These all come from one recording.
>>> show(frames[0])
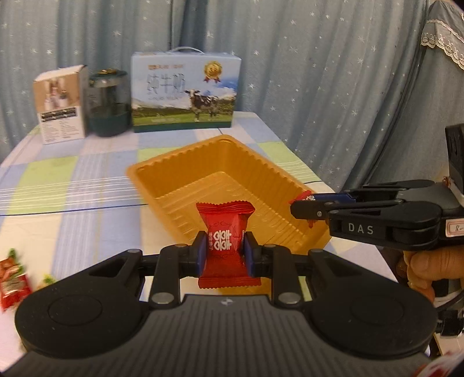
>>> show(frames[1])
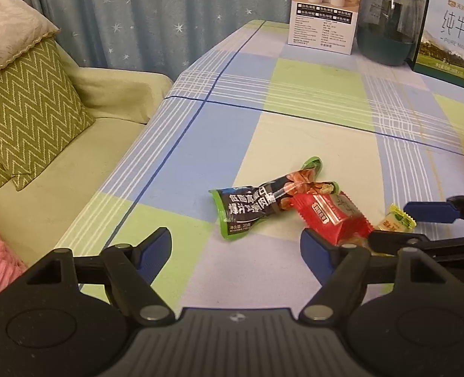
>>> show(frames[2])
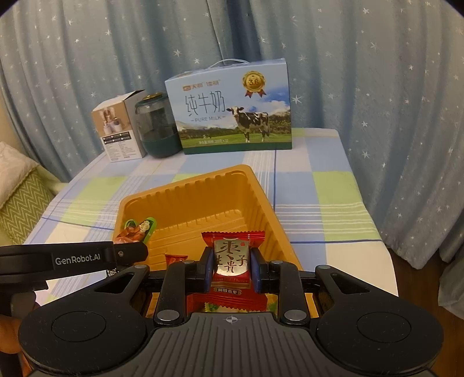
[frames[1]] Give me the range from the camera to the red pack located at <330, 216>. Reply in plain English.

Measured from the camera, the red pack located at <330, 216> is 7.7 inches away.

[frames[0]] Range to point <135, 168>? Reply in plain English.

The camera is separated from point <135, 168> by 12.1 inches.

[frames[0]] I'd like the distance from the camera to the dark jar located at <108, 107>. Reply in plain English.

The camera sees the dark jar located at <108, 107> at a depth of 17.9 inches.

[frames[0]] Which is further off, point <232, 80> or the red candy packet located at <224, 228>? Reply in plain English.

Of point <232, 80> and the red candy packet located at <224, 228>, the more distant from the viewpoint is point <232, 80>.

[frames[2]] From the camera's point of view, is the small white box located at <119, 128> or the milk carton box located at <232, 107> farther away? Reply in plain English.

In terms of distance to the camera, between the milk carton box located at <232, 107> and the small white box located at <119, 128> the larger belongs to the small white box.

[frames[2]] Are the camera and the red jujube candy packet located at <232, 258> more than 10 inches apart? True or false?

False.

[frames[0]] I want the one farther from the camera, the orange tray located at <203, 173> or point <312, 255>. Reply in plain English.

Of the pair the orange tray located at <203, 173> and point <312, 255>, the one farther out is the orange tray located at <203, 173>.

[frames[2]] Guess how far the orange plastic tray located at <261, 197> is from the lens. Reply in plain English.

The camera is separated from the orange plastic tray located at <261, 197> by 11.0 inches.

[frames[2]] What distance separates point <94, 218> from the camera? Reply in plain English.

The camera sees point <94, 218> at a depth of 16.4 inches.

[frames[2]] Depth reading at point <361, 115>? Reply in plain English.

From the look of it, point <361, 115> is 22.0 inches from the camera.

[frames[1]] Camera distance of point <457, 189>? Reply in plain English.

The estimated depth of point <457, 189> from the camera is 9.8 inches.

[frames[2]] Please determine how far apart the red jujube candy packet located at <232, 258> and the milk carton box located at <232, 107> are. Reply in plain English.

The direct distance between the red jujube candy packet located at <232, 258> and the milk carton box located at <232, 107> works out to 15.8 inches.

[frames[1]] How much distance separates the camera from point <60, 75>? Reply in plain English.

Along the camera's viewing axis, point <60, 75> is 29.4 inches out.

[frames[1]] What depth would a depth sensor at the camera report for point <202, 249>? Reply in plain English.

Point <202, 249> is at a depth of 8.5 inches.

